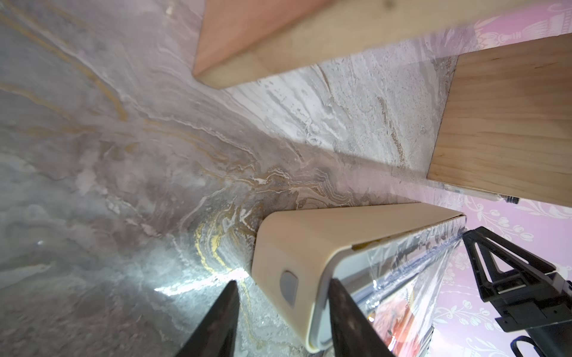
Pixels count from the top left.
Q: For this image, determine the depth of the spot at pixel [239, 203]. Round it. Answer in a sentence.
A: Its depth is about 13 cm.
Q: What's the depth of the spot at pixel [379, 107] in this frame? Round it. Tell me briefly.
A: Around 21 cm.
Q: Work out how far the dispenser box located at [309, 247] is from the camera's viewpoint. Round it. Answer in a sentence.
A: The dispenser box located at [309, 247] sits about 10 cm away.
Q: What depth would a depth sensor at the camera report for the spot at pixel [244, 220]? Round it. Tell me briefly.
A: Roughly 13 cm from the viewpoint.
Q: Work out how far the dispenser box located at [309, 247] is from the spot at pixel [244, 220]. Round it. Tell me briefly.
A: Around 5 cm, point to point.
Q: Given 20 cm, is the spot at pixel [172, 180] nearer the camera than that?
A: Yes
